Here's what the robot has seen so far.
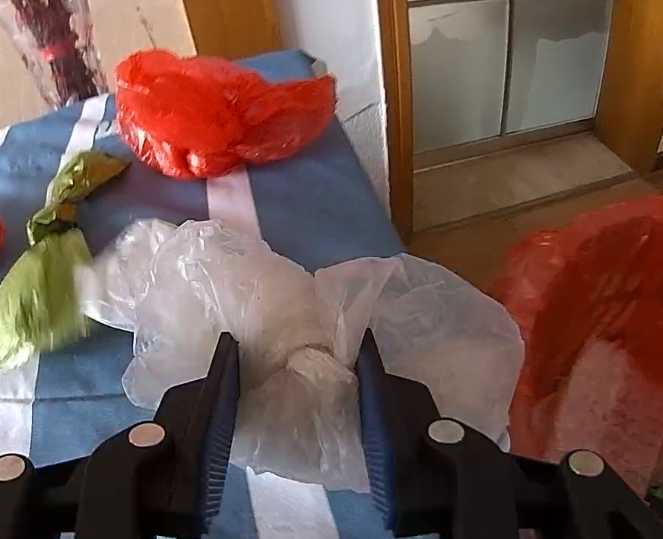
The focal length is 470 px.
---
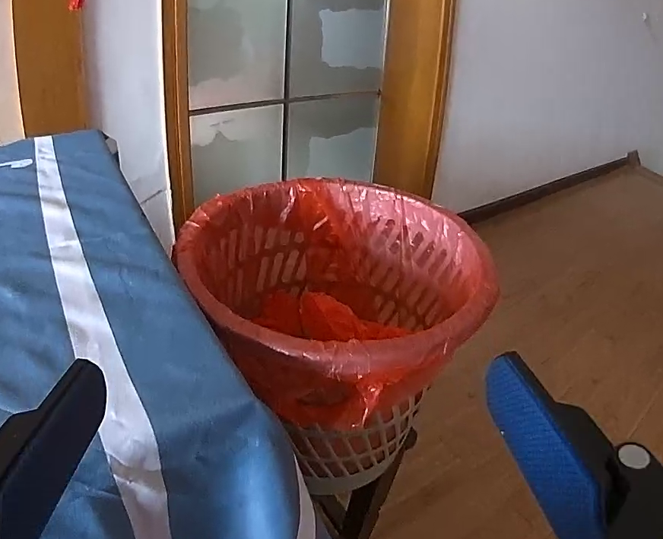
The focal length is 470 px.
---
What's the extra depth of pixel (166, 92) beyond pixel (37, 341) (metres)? 0.779 metres
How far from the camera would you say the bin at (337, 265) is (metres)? 0.556 metres
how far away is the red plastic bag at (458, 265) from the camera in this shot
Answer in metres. 0.443 metres
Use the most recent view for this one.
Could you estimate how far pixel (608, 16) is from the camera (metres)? 2.097 metres
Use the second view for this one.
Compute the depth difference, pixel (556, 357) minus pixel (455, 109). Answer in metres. -0.312 metres
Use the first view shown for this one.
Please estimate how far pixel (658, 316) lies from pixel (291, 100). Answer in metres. 0.312 metres
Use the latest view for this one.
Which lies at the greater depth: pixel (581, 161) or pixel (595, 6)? pixel (581, 161)
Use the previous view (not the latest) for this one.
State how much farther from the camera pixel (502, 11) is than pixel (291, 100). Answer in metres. 0.876 metres
